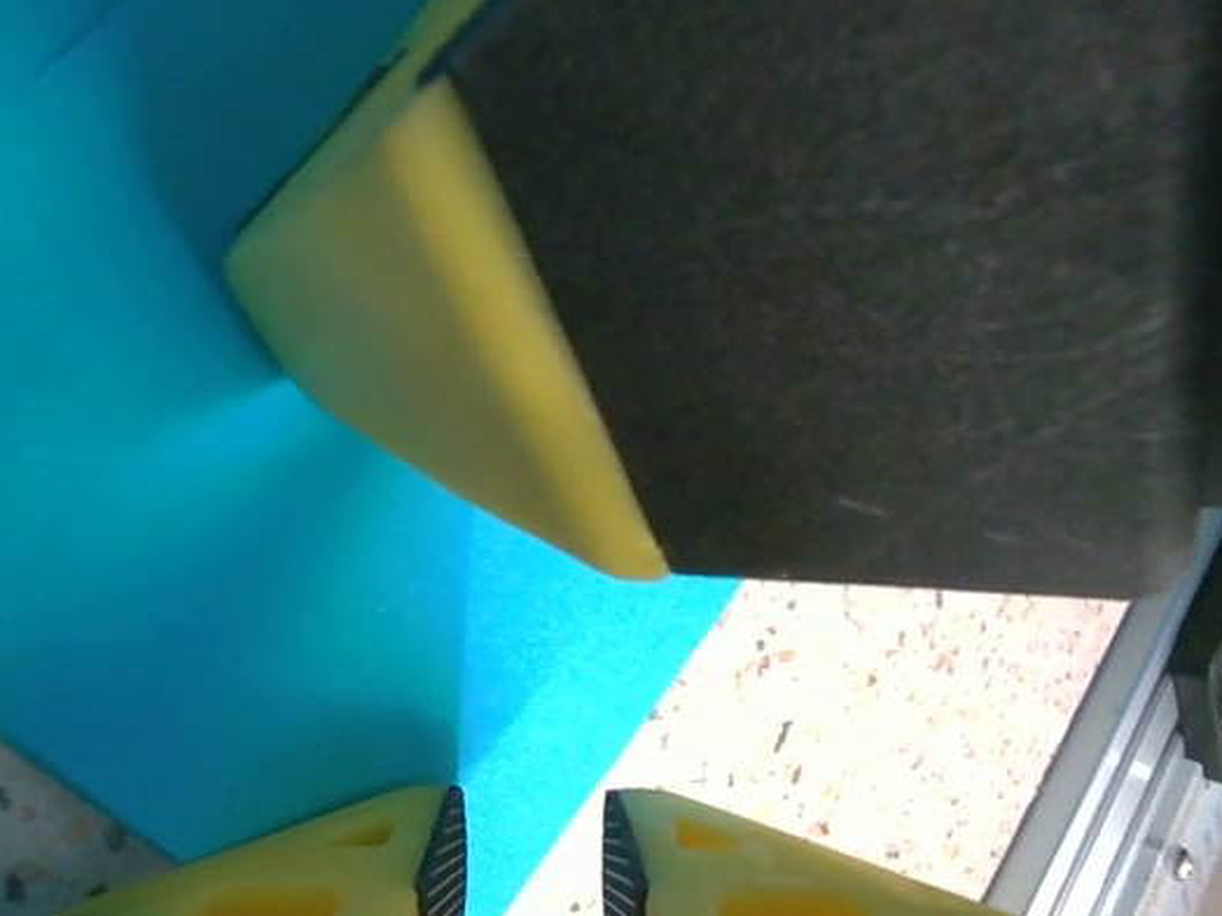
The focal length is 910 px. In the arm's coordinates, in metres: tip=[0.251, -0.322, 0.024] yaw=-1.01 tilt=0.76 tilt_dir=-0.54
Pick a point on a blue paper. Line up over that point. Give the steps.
Blue paper: at (61, 489)
Spot straight below the gripper: (461, 789)
Error right in the image ~ -0.040 m
Error up in the image ~ 0.038 m
Image right, in the arm's axes = (cos(yaw), sin(yaw)) = (cos(-1.01), sin(-1.01)) = (0.532, -0.847)
Image up, in the arm's axes = (-sin(yaw), cos(yaw)) = (0.847, 0.532)
Move = error right * image right + error up * image up = -0.040 * (0.532, -0.847) + 0.038 * (0.847, 0.532) = (0.011, 0.054) m
New position = tip + move = (0.251, -0.322) + (0.011, 0.054) = (0.262, -0.268) m
Length of the move = sqrt(0.011**2 + 0.054**2) = 0.055 m
Lined up before moving (within 0.02 m)? 0.055 >= 0.02, so no
